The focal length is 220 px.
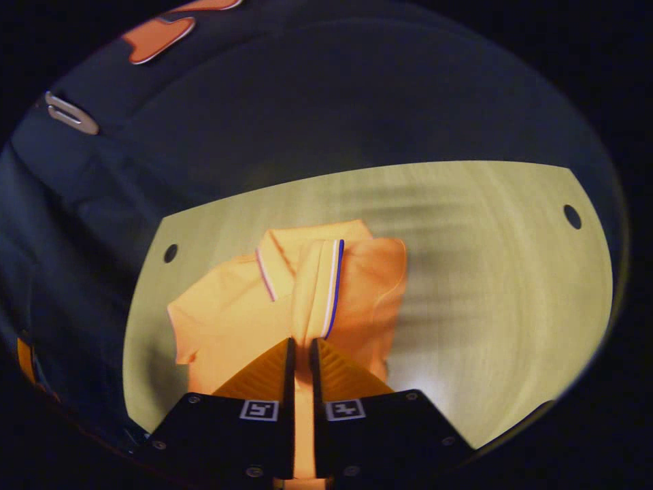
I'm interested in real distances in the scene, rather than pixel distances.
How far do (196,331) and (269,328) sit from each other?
0.143 m

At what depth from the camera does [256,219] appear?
0.381 m

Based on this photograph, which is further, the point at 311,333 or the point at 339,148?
the point at 339,148

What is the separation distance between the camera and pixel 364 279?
0.251 meters

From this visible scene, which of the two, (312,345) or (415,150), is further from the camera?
(415,150)

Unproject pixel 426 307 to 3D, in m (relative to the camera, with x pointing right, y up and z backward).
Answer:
(0.118, -0.080, -0.225)

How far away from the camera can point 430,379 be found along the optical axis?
6.94 inches

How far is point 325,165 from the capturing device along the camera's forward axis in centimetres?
36.6

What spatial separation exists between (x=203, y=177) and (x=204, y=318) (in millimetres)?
309

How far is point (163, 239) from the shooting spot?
46.1 cm

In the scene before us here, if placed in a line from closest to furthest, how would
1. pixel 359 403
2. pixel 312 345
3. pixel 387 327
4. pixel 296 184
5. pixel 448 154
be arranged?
pixel 359 403 → pixel 312 345 → pixel 387 327 → pixel 448 154 → pixel 296 184

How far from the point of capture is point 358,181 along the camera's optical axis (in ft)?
1.180

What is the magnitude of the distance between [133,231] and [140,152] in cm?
43.0

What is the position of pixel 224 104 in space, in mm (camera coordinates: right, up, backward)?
(-132, 227, -220)

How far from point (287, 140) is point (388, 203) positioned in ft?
0.626

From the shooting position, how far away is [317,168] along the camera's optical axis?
373mm

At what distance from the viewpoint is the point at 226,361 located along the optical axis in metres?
0.242

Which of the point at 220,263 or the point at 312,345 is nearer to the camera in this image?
the point at 312,345

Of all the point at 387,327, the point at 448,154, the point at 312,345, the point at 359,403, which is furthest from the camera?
the point at 448,154

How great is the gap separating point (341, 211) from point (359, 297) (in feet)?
0.515

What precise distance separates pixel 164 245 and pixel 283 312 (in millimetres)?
415

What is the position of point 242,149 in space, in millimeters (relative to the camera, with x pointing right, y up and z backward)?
(-135, 184, -313)

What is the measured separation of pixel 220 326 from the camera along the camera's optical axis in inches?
10.89
